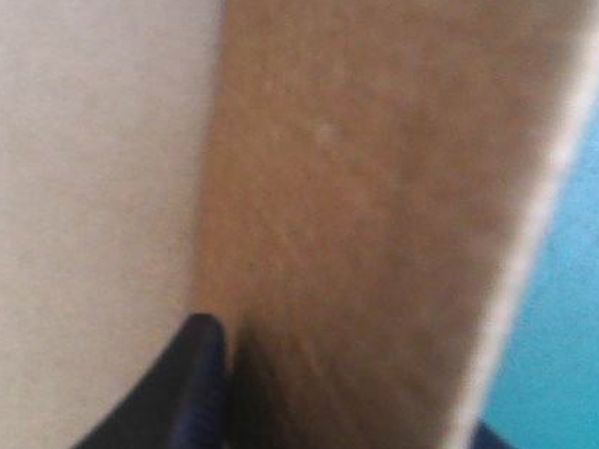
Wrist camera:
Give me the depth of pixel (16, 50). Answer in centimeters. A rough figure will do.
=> 15
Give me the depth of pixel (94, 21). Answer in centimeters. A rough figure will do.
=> 15
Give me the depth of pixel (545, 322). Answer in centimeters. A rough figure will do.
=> 17
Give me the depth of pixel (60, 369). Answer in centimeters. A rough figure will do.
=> 18
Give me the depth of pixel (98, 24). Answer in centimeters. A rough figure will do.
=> 15
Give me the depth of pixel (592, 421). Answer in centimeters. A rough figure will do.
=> 18
